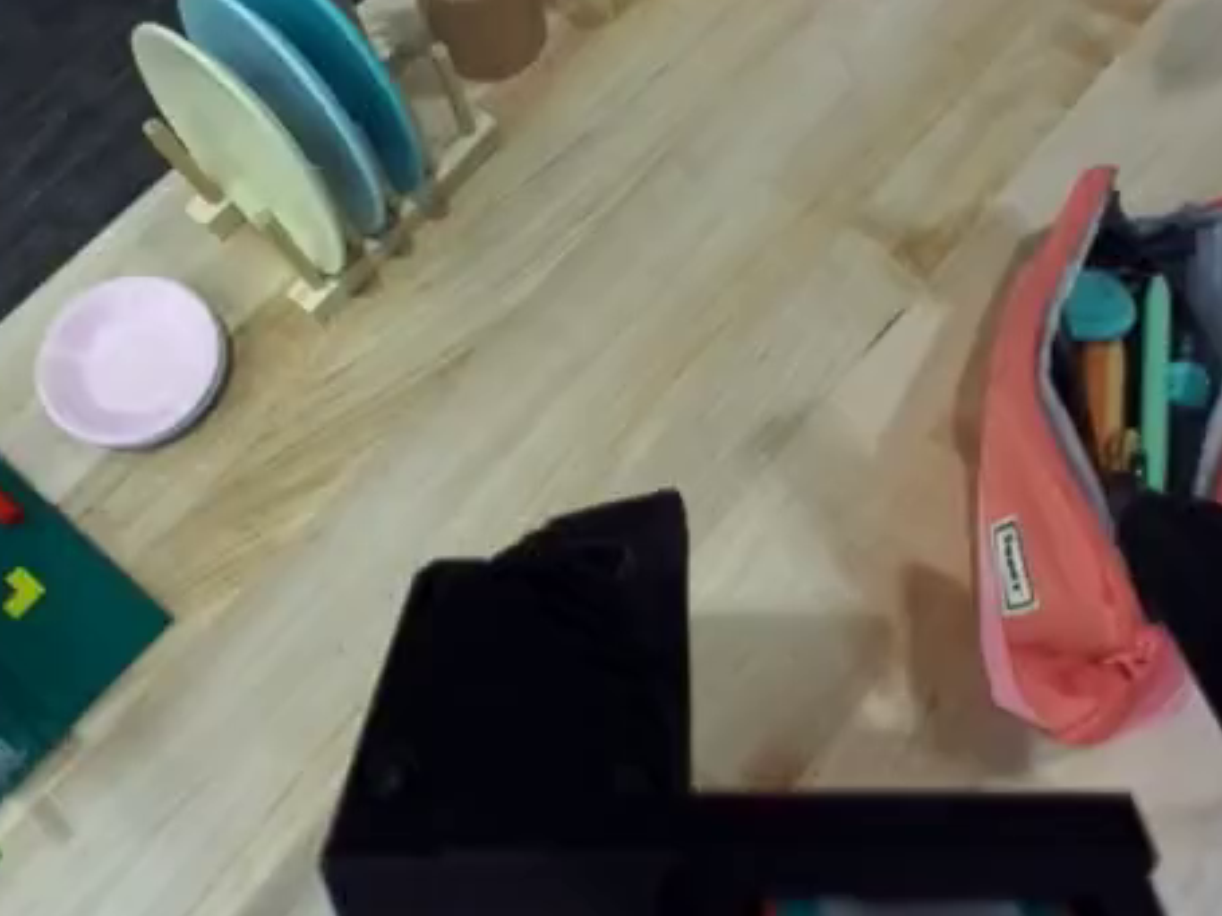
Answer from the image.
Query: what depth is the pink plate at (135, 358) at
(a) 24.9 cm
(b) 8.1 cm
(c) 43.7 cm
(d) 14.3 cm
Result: c
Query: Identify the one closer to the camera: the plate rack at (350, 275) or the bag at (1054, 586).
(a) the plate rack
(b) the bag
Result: b
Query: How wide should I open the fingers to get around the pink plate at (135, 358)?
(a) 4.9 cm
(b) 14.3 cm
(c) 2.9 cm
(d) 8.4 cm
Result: d
